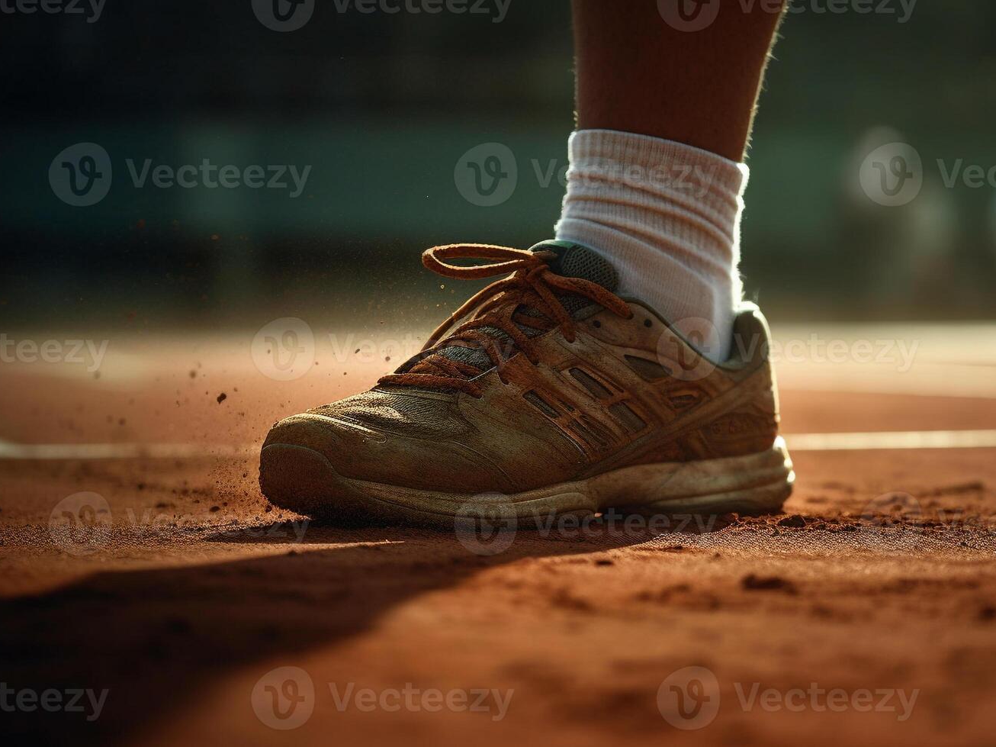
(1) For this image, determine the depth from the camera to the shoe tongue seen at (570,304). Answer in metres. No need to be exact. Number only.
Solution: 1.00
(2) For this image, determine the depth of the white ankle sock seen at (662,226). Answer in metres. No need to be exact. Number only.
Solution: 1.04
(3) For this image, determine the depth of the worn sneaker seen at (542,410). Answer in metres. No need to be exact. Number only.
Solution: 0.98
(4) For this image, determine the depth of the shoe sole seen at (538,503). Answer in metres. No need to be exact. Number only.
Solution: 0.97
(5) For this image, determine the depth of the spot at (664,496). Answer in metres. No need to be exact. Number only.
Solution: 1.02
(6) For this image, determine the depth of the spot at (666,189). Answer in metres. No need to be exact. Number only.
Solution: 1.03
